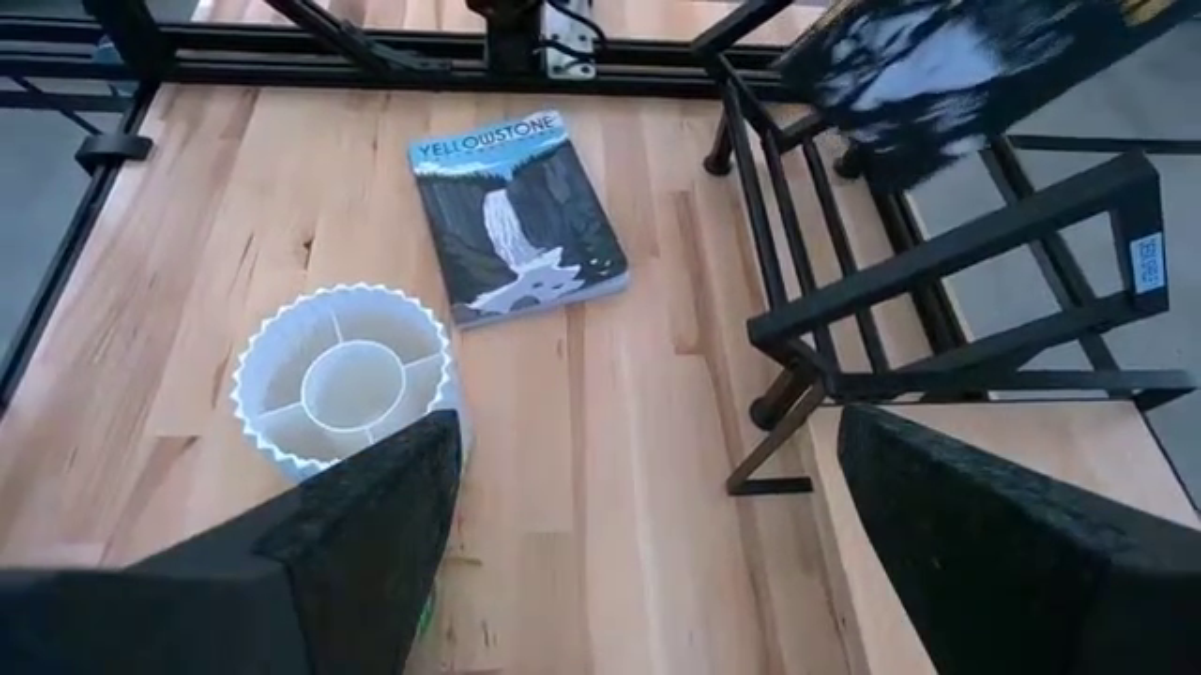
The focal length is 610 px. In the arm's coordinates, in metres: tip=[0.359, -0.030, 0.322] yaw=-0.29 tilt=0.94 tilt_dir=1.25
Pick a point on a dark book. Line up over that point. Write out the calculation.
Dark book: pixel (532, 255)
Spot straight below the gripper: (588, 645)
Error right in the picture ≈ -0.056 m
Error up in the picture ≈ 0.302 m
Picture right, in the arm's axes = (cos(yaw), sin(yaw)) = (cos(-0.29), sin(-0.29)) = (0.958, -0.286)
Picture up, in the arm's axes = (-sin(yaw), cos(yaw)) = (0.286, 0.958)
Move = error right * picture right + error up * picture up = -0.056 * (0.958, -0.286) + 0.302 * (0.286, 0.958) = (0.033, 0.305) m
Target = tip + move = (0.359, -0.030) + (0.033, 0.305) = (0.392, 0.275) m
Distance to move = sqrt(0.033^2 + 0.305^2) = 0.307 m
Lined up before the move (within 0.02 m)? 0.307 >= 0.02, so no
